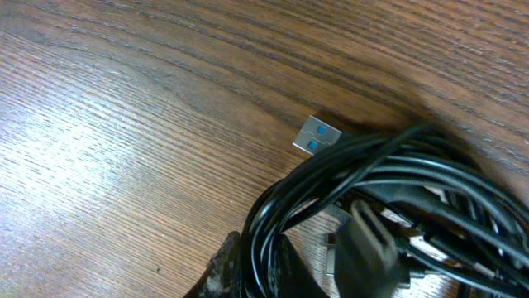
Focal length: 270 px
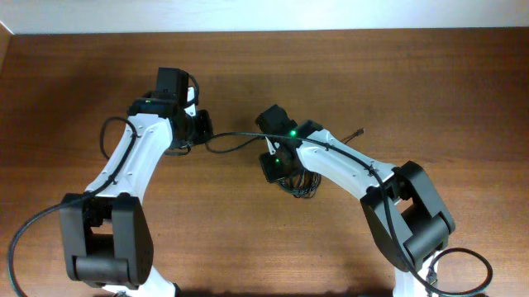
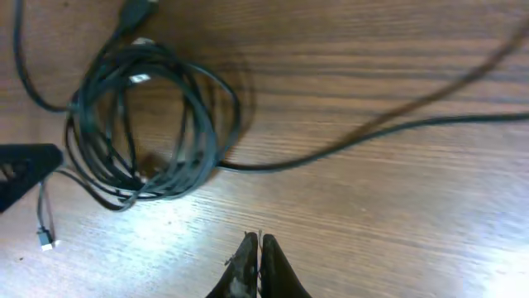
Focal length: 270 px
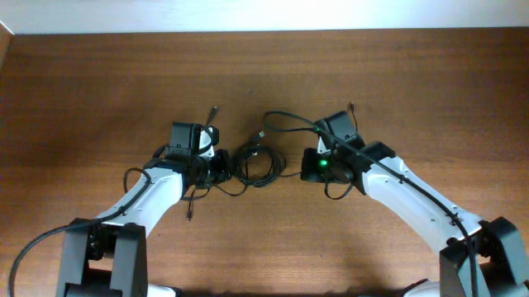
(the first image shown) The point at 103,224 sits 13.5cm from the camera.
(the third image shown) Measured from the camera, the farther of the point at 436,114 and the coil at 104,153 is the coil at 104,153.
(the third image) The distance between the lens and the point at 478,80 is 12.1cm.
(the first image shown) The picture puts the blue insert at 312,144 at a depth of 10.1cm.
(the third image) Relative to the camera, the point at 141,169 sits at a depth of 21.7cm.
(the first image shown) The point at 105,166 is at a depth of 12.4cm.
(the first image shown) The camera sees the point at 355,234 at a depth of 9.2cm.
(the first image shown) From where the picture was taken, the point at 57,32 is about 11.0cm away.
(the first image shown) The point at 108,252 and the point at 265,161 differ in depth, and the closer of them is the point at 265,161.
